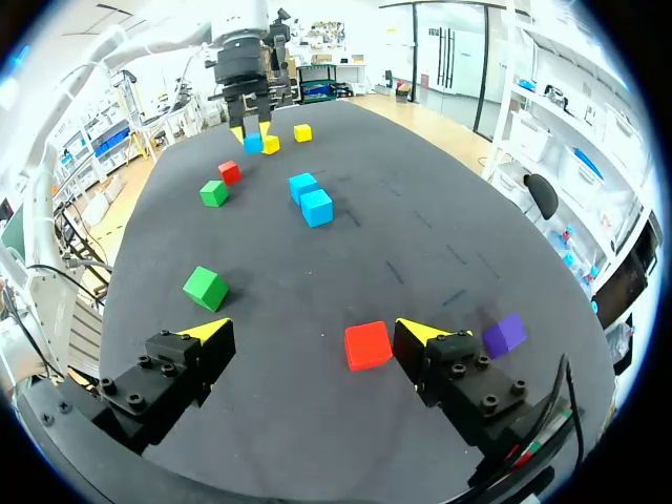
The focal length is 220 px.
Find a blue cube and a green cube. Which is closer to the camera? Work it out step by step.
Blue cube: at (316, 204), depth: about 25.1 cm
Green cube: at (204, 286), depth: about 18.6 cm
Comparison: 18.6 < 25.1
Answer: green cube
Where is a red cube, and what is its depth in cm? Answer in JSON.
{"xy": [368, 341], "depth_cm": 14.7}
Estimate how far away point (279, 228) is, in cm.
27.2
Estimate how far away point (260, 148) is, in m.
0.356
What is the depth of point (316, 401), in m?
0.143
